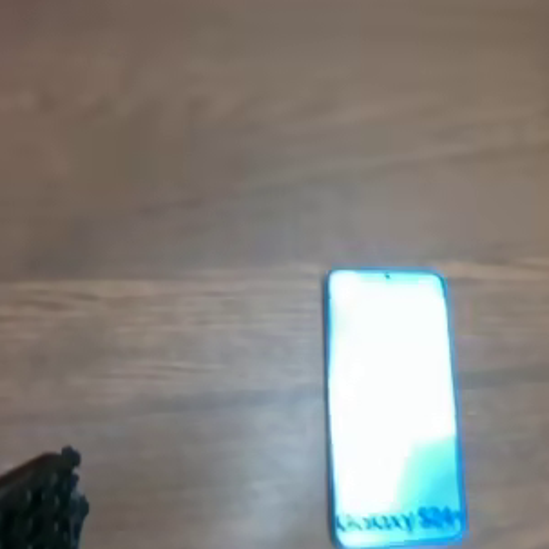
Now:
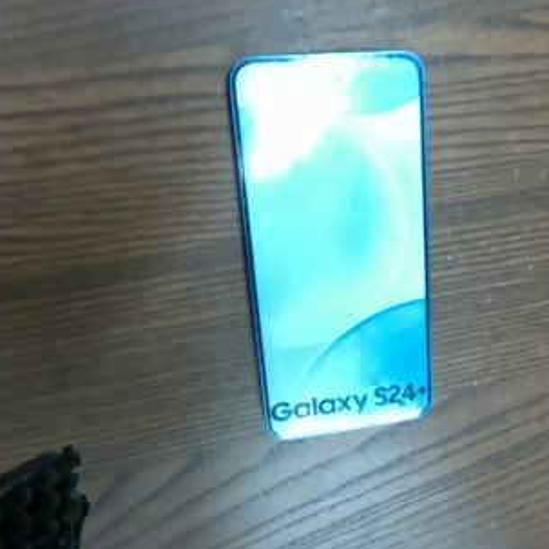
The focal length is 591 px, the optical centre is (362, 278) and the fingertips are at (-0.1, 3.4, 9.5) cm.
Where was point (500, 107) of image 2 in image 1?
[498, 311]
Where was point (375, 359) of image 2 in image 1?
[419, 483]
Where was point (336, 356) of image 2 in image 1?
[388, 477]
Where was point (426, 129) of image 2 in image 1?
[450, 320]
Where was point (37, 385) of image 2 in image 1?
[164, 481]
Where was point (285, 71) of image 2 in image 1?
[359, 278]
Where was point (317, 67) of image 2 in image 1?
[379, 278]
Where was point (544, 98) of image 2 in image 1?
[526, 308]
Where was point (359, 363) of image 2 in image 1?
[406, 485]
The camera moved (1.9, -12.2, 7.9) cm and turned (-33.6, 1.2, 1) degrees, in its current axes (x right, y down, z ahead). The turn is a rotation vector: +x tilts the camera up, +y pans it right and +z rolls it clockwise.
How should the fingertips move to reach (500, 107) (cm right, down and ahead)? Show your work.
Same point in image 1: (498, 311)
Lens distortion: small
Corrected for the turn = (498, 311) rotated by (33.6, -1.2, -1) degrees = (502, -71)
Shift in y = -71 - 107 = -178 px
Pixels from centre = -71 - 278 = -349 px
Depth = (focal length × move down - pixels from centre × move ahead) / shift = (591 × (-12.2) - (-349) × 7.9) / (-178) = (-7210.2 - (-2757.1)) / (-178) = -4453.1 / (-178) = 25.0 cm
Right of the camera = (x - centre x) × depth / focal length = (500 - 362) × 25.0 / 591 = 5.8 cm
Down from the camera = (y - centre y) × depth / focal length = (107 - 278) × 25.0 / 591 = -7.2 cm
Offset = (right, down, depth) - fingertips = (5.8, -7.2, 25.0) - (-0.1, 3.4, 9.5) = (5.9, -10.6, 15.5) cm
If I closed now, would that point be between the fingertips? no
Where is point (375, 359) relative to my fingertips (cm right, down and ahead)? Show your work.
Same point in image 1: (419, 483)
Lens distortion: small
Corrected for the turn = (419, 483) rotated by (33.6, -1.2, -1) degrees = (405, 125)
Shift in y = 125 - 359 = -234 px
Pixels from centre = 125 - 278 = -153 px
Depth = (focal length × move down - pixels from centre × move ahead) / shift = (591 × (-12.2) - (-153) × 7.9) / (-234) = (-7210.2 - (-1208.7)) / (-234) = -6001.5 / (-234) = 25.6 cm
Right of the camera = (x - centre x) × depth / focal length = (375 - 362) × 25.6 / 591 = 0.6 cm
Down from the camera = (y - centre y) × depth / focal length = (359 - 278) × 25.6 / 591 = 3.5 cm
Offset = (right, down, depth) - fingertips = (0.6, 3.5, 25.6) - (-0.1, 3.4, 9.5) = (0.7, 0.1, 16.1) cm
If I closed now, would that point be between the fingertips? no
